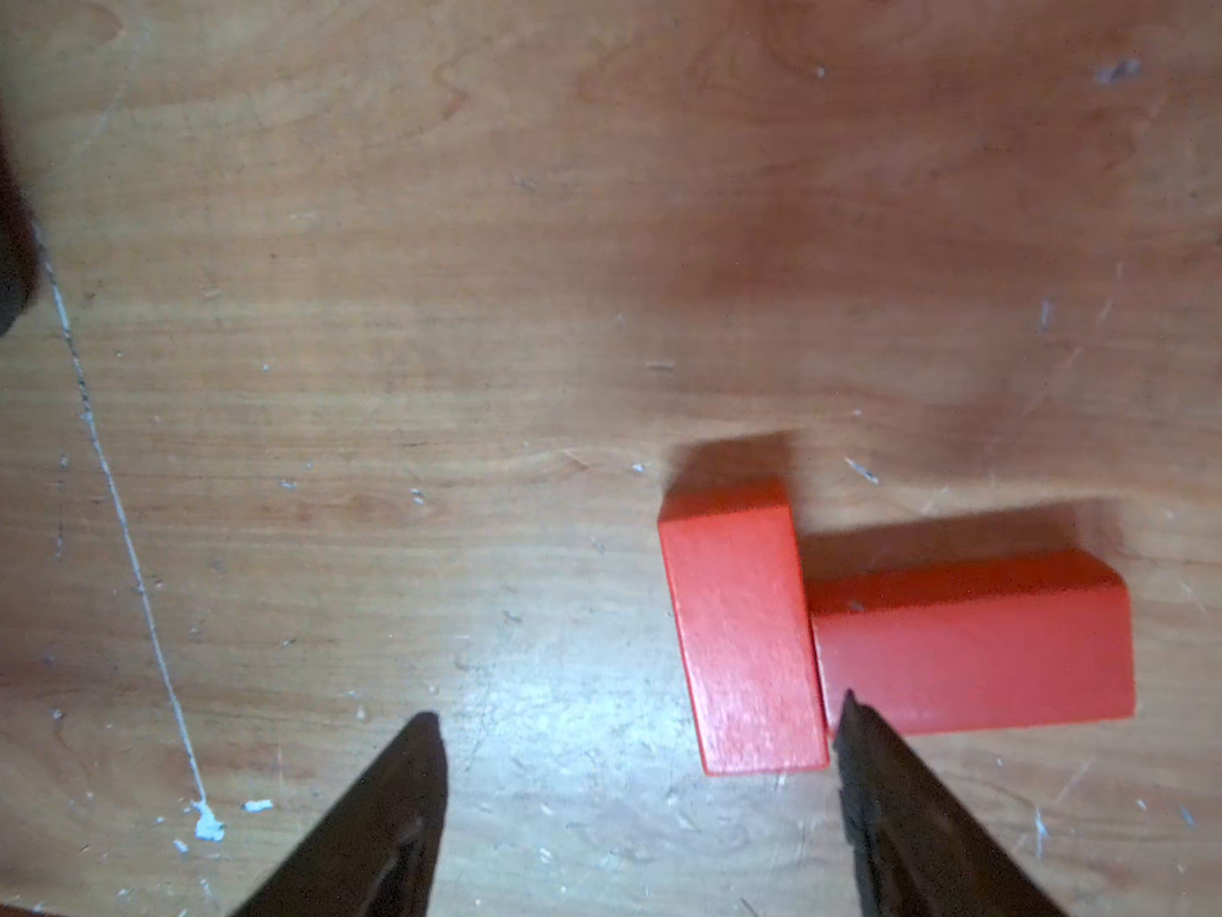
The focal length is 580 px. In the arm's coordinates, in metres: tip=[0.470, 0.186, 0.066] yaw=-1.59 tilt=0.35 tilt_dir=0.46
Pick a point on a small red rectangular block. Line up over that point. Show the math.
Small red rectangular block: pixel (725, 535)
Spot straight below the gripper: (675, 631)
Offset right in the picture ≈ 0.011 m
Offset up in the picture ≈ 0.021 m
Picture right, in the arm's axes = (cos(yaw), sin(yaw)) = (cos(-1.59), sin(-1.59)) = (-0.019, -1.000)
Picture up, in the arm's axes = (-sin(yaw), cos(yaw)) = (1.000, -0.019)
Move = offset right × picture right + offset up × picture up = 0.011 × (-0.019, -1.000) + 0.021 × (1.000, -0.019) = (0.021, -0.011) m
Target = tip + move = (0.470, 0.186) + (0.021, -0.011) = (0.491, 0.175) m
Distance to move = √(0.021² + (-0.011)²) = 0.024 m
Lined up to begin with (within 0.02 m)? 0.024 ≥ 0.02, so no
